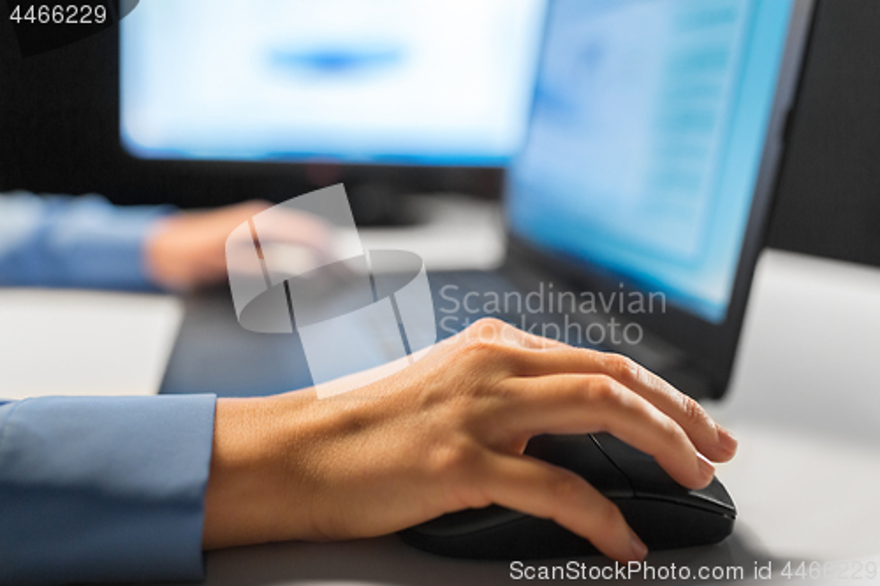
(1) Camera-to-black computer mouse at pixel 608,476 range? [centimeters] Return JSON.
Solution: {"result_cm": 28.7}
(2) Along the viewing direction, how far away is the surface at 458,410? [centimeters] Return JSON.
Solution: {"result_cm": 29.4}
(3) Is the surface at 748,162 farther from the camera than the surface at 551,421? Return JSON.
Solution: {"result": true}
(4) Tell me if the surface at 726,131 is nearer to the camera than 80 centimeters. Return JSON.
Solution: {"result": true}
